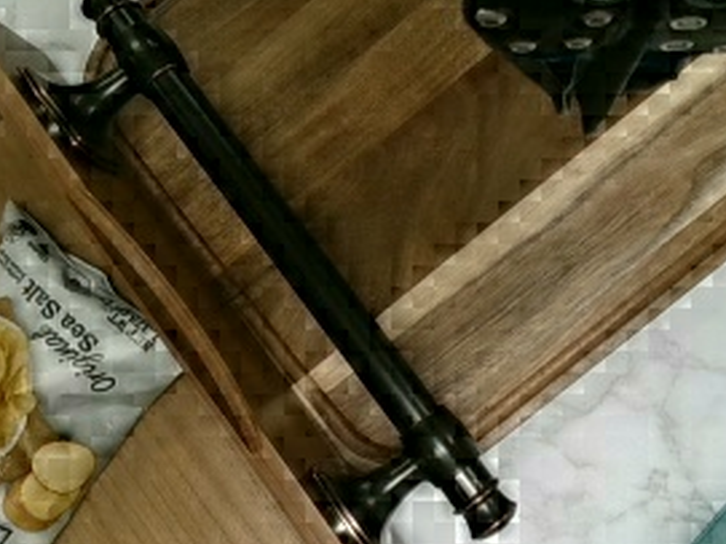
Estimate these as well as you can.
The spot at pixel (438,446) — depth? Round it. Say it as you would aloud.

thirty-six centimetres

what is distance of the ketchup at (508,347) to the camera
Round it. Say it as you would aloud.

not in this picture

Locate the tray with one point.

(585,253)

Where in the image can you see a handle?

(290,258)

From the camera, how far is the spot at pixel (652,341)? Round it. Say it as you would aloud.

forty-two centimetres

